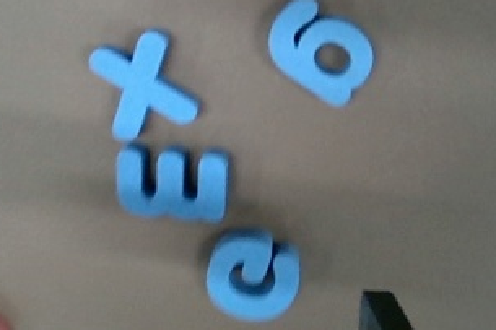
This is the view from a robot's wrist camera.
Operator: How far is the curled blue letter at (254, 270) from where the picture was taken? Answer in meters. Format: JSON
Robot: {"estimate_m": 0.216}
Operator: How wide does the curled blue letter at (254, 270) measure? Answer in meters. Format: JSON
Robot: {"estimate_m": 0.031}
